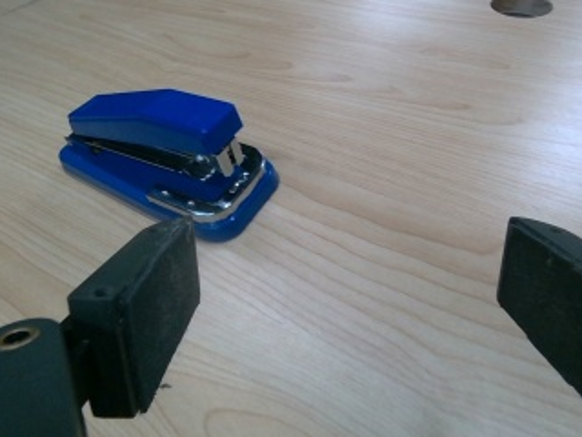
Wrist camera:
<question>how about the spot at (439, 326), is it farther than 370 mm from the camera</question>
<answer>no</answer>
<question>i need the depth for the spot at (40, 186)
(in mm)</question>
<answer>roughly 247 mm</answer>
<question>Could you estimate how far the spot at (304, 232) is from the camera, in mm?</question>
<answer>roughly 198 mm</answer>
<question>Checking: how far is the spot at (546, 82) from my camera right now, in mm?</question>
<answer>roughly 251 mm</answer>
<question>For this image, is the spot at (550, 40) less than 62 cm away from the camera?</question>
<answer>yes</answer>
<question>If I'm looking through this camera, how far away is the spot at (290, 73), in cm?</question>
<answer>roughly 29.6 cm</answer>
